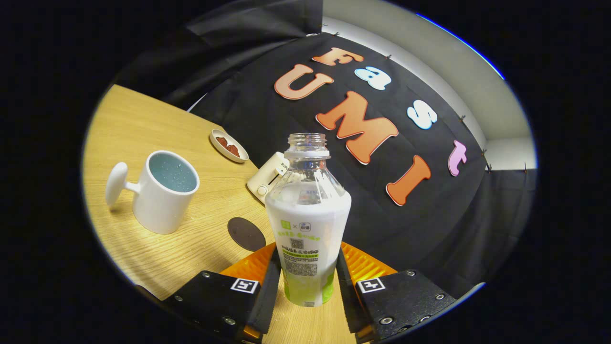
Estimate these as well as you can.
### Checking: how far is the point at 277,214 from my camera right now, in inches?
about 3.4 inches

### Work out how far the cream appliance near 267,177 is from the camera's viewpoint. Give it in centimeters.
about 41.7 centimeters

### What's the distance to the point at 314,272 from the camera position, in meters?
about 0.099 meters

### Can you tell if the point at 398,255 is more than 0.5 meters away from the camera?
yes

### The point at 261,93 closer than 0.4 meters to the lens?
no

